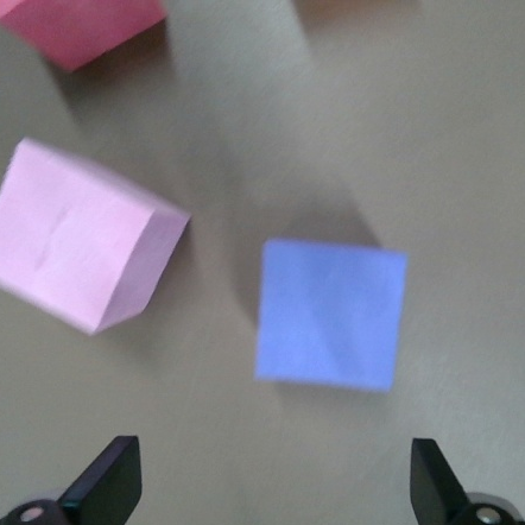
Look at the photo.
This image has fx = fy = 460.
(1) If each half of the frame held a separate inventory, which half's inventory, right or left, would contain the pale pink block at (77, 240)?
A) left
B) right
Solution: A
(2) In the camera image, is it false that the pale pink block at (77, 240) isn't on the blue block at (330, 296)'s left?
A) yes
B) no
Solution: A
